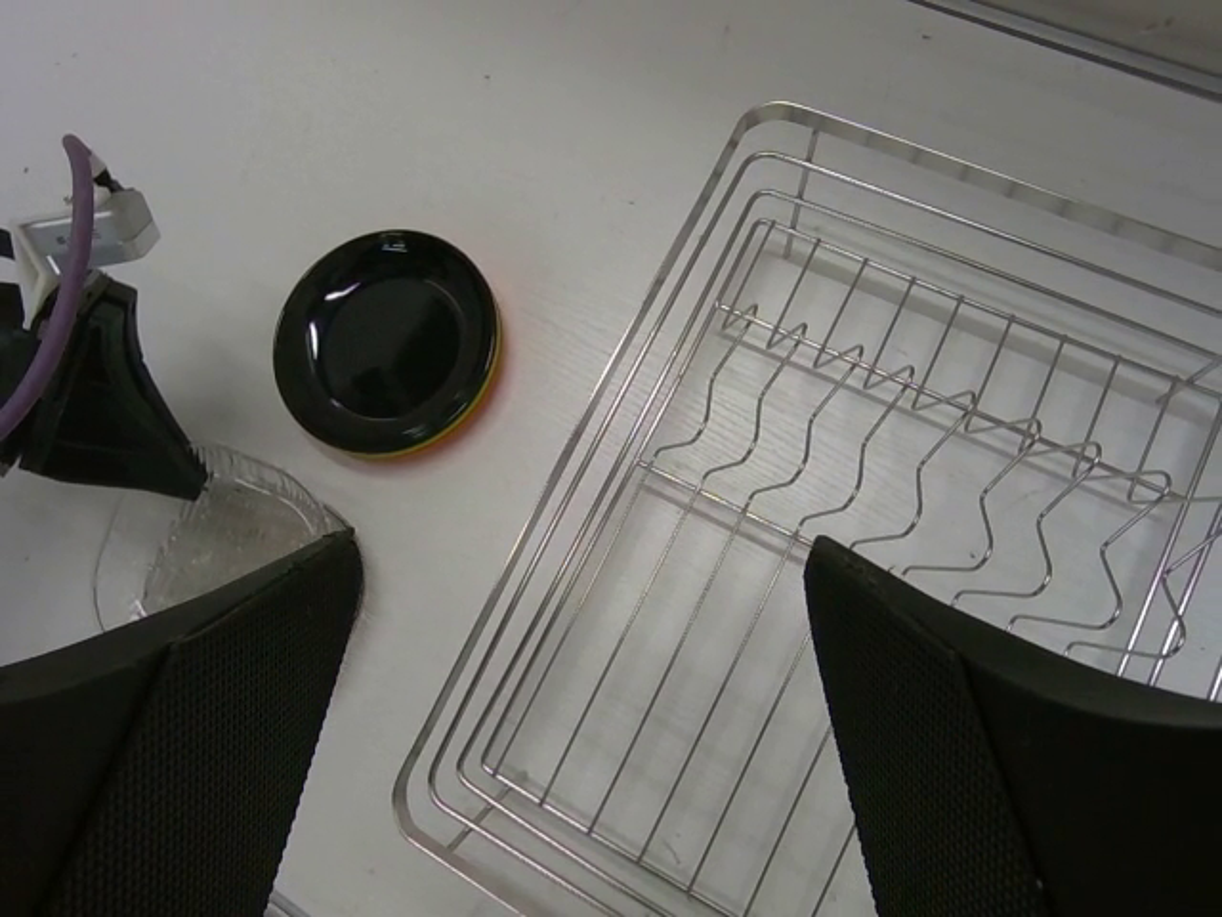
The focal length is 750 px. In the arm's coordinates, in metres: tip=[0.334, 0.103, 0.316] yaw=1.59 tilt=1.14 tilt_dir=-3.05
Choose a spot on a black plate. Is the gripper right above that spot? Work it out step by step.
Black plate: at (388, 335)
Spot straight below the gripper: (674, 622)
Offset right in the picture: about -0.185 m
Offset up in the picture: about 0.183 m
Picture right, in the arm's axes = (cos(yaw), sin(yaw)) = (cos(1.59), sin(1.59)) = (-0.019, 1.000)
Picture up, in the arm's axes = (-sin(yaw), cos(yaw)) = (-1.000, -0.019)
Move = offset right * picture right + offset up * picture up = -0.185 * (-0.019, 1.000) + 0.183 * (-1.000, -0.019) = (-0.179, -0.188) m
New position = tip + move = (0.334, 0.103) + (-0.179, -0.188) = (0.155, -0.085) m
Length of the move = sqrt((-0.179)^2 + (-0.188)^2) = 0.260 m
Lined up (within 0.02 m)? 0.260 >= 0.02, so no
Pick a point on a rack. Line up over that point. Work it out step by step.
Rack: at (854, 362)
Spot straight below the gripper: (674, 622)
Offset right in the picture: about 0.111 m
Offset up in the picture: about 0.154 m
Picture right, in the arm's axes = (cos(yaw), sin(yaw)) = (cos(1.59), sin(1.59)) = (-0.019, 1.000)
Picture up, in the arm's axes = (-sin(yaw), cos(yaw)) = (-1.000, -0.019)
Move = offset right * picture right + offset up * picture up = 0.111 * (-0.019, 1.000) + 0.154 * (-1.000, -0.019) = (-0.156, 0.108) m
New position = tip + move = (0.334, 0.103) + (-0.156, 0.108) = (0.178, 0.211) m
Length of the move = sqrt((-0.156)^2 + 0.108^2) = 0.190 m
Lined up already (within 0.02 m)? 0.190 >= 0.02, so no
